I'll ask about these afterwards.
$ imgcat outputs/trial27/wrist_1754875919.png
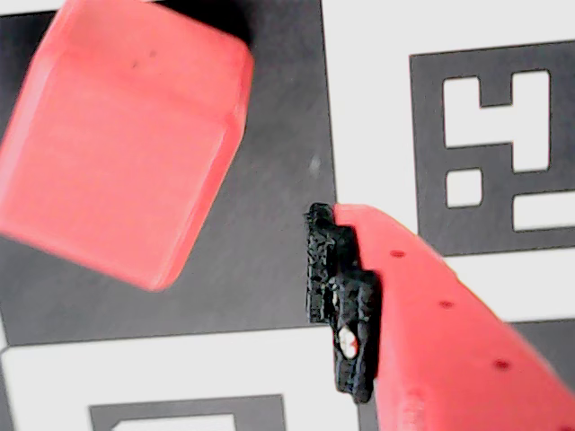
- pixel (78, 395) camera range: 9.6 centimetres
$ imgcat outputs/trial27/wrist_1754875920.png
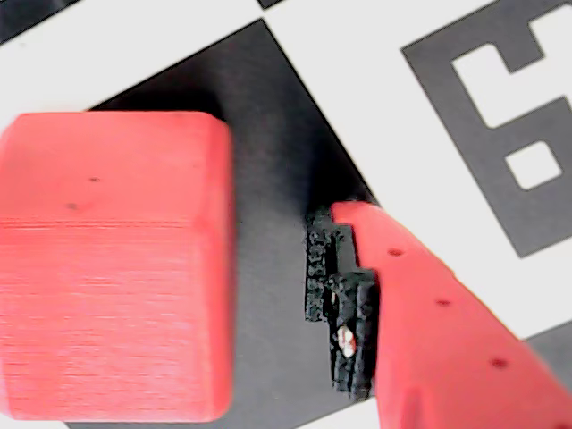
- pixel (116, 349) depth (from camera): 7.8 centimetres
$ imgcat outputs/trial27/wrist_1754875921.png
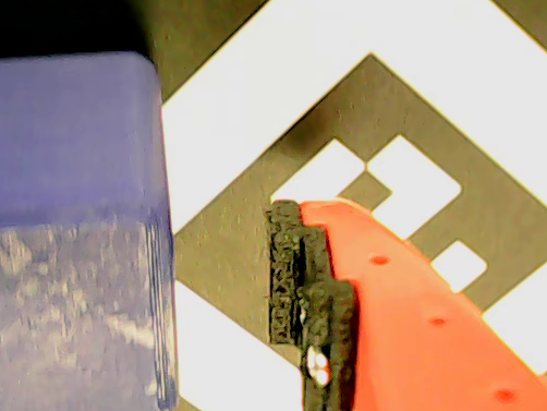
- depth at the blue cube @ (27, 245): 6.1 centimetres
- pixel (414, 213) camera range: 9.9 centimetres
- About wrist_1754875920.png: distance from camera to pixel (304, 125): 9.1 centimetres
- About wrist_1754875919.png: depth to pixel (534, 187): 8.1 centimetres
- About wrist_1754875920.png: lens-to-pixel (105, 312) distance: 7.5 centimetres
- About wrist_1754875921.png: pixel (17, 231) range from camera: 6.1 centimetres
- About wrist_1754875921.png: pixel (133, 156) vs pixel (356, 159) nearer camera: pixel (133, 156)
